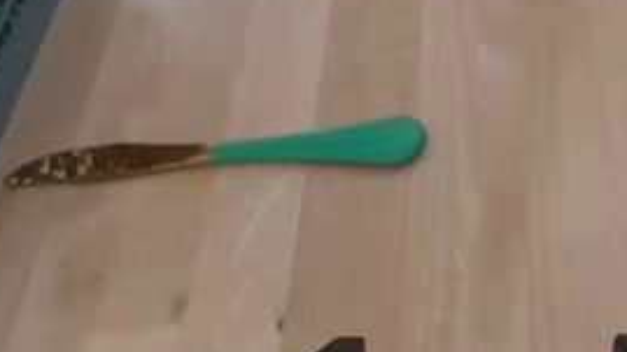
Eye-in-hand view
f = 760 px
true distance the point at (402,297) to the point at (115,322): 12.9 cm
the point at (152,322) z-depth: 31.6 cm
extra depth of the point at (115,322) over the point at (402,297): 5.8 cm
the point at (534,115) z-depth: 28.6 cm
the point at (152,322) distance from the point at (339,82): 13.1 cm
